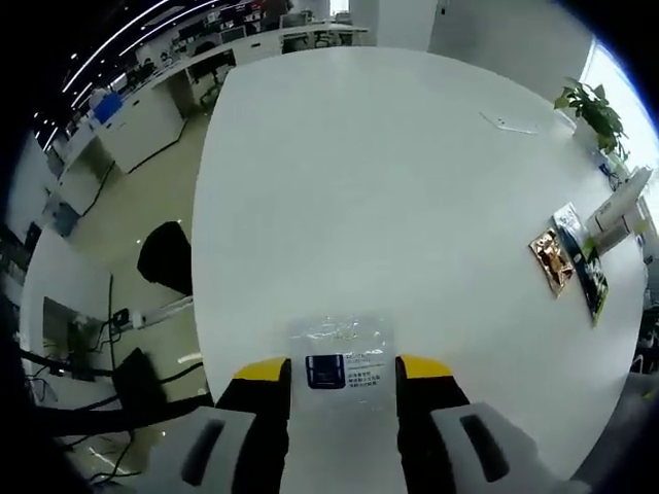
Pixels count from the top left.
I want the one farther from the camera, the round white table at pixel <391, 185> or pixel <227, 297>. Reply in plain English.
The round white table at pixel <391, 185> is farther.
Quick one: pixel <503, 236> or pixel <331, 87>, which is farther out from the camera? Reply in plain English.
Looks like pixel <331, 87>.
Range to pixel <235, 93>? (in centimetres) Reply in plain English.
The depth is 28.5 cm.
depth from camera for pixel <522, 271>
(in centimetres) Reply in plain English.
14.2 cm, roughly.
Check: pixel <218, 324> nearer than 20 cm to camera? True or false?
True
What's the distance to pixel <298, 307> from the camera position? (in centimetres) Reply in plain English.
13.3 cm, roughly.
